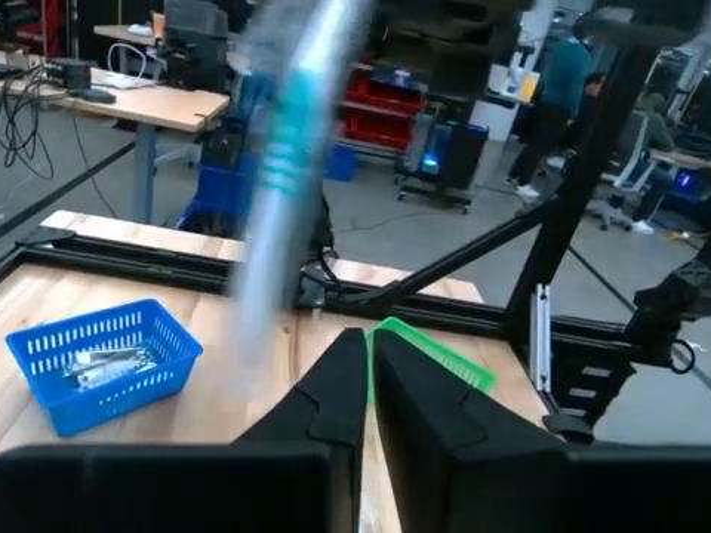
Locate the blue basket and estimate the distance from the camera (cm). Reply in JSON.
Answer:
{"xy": [102, 356], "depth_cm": 49.3}

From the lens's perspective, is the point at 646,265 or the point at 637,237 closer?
the point at 646,265

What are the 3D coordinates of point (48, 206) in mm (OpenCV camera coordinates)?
(-1714, -335, 2561)

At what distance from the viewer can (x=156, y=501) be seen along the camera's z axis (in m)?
0.04

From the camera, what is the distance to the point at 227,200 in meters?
2.54

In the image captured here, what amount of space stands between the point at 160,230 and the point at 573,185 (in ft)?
2.11

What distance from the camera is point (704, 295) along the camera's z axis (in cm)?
74.0

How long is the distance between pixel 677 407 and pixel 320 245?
2326mm

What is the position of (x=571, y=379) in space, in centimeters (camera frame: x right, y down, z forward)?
(34.5, 18.3, 78.8)

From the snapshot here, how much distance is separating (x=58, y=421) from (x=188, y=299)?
275 mm

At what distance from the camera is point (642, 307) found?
79.8cm

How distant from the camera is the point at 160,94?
6.929 ft

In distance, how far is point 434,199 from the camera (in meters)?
4.30

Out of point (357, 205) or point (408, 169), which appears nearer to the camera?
point (357, 205)

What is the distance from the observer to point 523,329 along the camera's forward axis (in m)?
0.75

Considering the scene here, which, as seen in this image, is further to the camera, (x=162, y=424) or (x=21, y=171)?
(x=21, y=171)

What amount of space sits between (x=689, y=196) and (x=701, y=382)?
114.11 inches

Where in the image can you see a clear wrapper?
[279,193]

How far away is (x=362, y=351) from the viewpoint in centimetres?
9.2
